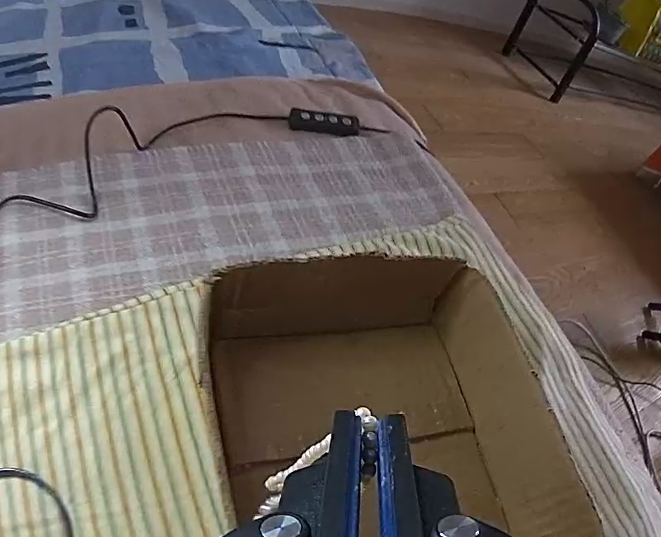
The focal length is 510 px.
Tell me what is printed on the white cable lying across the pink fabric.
The cable lying across the pink fabric is black, not white, and no printing can be made out on it.
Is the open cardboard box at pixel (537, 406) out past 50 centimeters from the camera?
no
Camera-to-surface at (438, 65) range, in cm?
Depth: 148.8 centimeters.
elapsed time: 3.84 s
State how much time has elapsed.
The elapsed time is 3.84 s.
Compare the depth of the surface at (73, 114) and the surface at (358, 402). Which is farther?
The surface at (73, 114) lies farther out.
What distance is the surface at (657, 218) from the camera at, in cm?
Approximately 128.9 centimeters.
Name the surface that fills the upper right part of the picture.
A wooden floor
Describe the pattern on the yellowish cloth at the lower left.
Vertical stripes
